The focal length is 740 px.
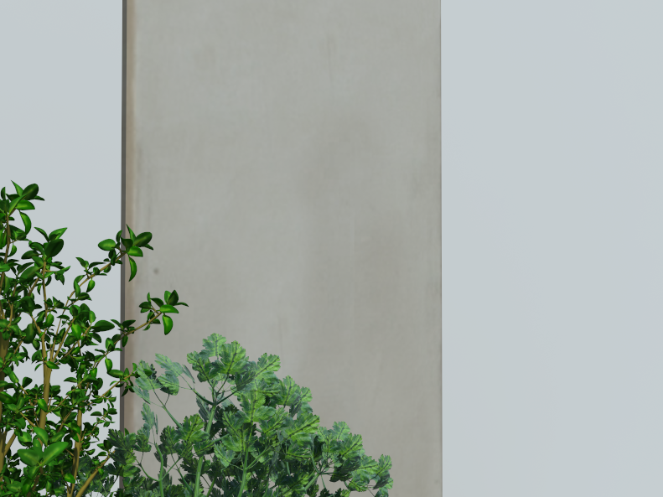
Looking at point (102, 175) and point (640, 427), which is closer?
point (102, 175)

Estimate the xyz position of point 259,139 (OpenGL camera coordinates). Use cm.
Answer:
(-13, 20, -132)

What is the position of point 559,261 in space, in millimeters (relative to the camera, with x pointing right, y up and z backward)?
(566, -31, -1826)

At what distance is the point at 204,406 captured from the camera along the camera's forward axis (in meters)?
0.44

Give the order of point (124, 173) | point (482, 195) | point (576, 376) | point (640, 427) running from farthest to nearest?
point (640, 427) > point (576, 376) > point (482, 195) > point (124, 173)

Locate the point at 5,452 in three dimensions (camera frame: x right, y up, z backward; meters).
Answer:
(-0.15, -0.10, -0.37)

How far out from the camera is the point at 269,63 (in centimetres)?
132

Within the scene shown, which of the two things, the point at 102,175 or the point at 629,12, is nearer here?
the point at 102,175

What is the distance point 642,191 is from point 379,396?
0.99 metres

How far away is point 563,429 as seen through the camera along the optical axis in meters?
1.87

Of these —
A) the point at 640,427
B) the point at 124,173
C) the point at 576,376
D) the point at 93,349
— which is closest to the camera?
the point at 124,173

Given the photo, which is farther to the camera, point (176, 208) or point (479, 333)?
point (479, 333)

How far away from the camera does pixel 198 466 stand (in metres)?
0.37

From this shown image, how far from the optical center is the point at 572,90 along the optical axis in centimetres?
181

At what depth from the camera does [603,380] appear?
1929mm

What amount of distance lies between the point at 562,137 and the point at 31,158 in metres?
1.22

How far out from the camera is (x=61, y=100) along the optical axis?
4.08 feet

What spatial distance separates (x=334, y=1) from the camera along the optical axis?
137cm

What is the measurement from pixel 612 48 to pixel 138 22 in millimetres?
1260

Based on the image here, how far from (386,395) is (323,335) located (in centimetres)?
19

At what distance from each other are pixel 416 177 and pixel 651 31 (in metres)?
0.95

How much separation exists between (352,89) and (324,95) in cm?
6

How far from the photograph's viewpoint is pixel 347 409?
4.77 ft
